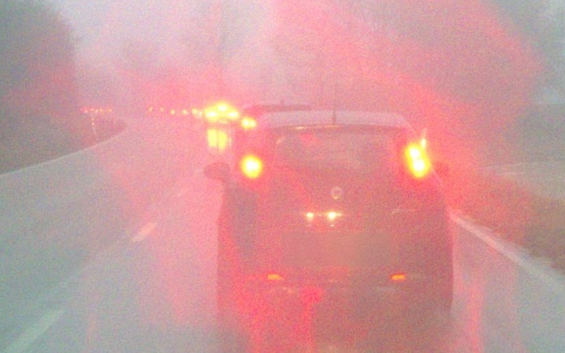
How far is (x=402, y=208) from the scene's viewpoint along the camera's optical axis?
610 inches

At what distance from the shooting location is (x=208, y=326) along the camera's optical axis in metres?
15.4

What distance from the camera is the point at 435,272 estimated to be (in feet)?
51.0

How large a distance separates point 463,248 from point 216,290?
1655 mm

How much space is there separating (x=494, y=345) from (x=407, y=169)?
1285 millimetres

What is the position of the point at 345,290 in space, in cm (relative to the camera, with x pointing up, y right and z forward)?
(-74, 41, 1546)

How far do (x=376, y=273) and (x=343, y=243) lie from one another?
292 millimetres

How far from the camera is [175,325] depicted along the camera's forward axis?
50.7 feet

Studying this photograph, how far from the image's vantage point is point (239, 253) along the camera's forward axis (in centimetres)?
1555

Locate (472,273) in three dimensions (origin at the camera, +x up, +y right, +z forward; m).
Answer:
(-0.64, 1.26, 15.55)

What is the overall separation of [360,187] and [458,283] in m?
0.91

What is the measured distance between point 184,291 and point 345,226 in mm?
1151

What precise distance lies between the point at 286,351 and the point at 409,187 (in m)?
1.34

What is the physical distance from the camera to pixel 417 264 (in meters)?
15.5

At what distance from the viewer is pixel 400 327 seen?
50.7 feet

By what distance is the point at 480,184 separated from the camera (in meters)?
15.6

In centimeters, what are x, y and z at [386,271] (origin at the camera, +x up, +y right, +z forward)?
(-62, 68, 1549)

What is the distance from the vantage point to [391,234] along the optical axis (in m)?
15.5
